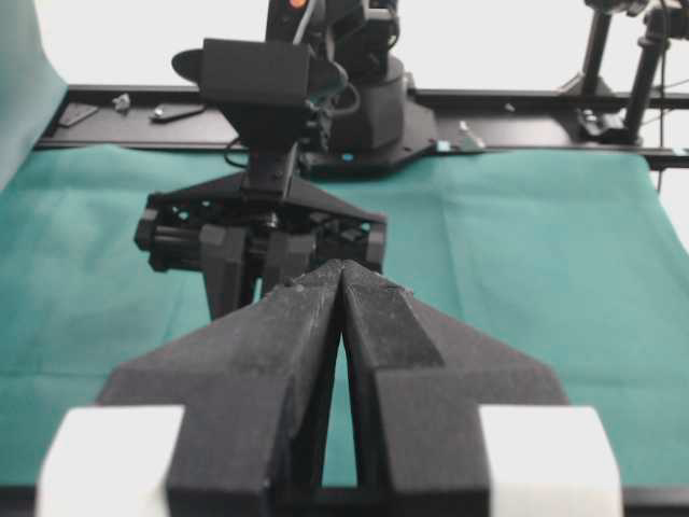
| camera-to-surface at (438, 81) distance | 83.5 cm. |
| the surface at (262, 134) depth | 33.5 cm. |
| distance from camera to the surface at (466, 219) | 60.8 cm. |
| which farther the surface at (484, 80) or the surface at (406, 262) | The surface at (484, 80). |
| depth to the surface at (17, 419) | 42.9 cm. |
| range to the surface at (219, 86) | 30.4 cm. |
